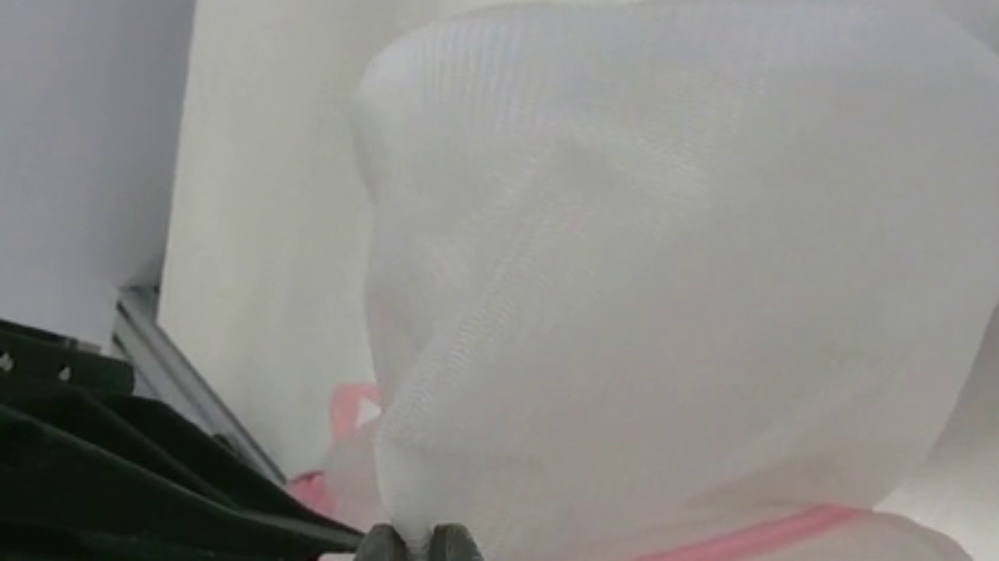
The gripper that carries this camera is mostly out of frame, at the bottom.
- aim check on the white laundry bag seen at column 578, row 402, tolerance 1 cm
(a) Yes
(b) No
- (b) No
- Along the approach axis, how far is the white laundry bag ahead of the jaws?
(a) 5.7 cm
(b) 2.8 cm
- (b) 2.8 cm
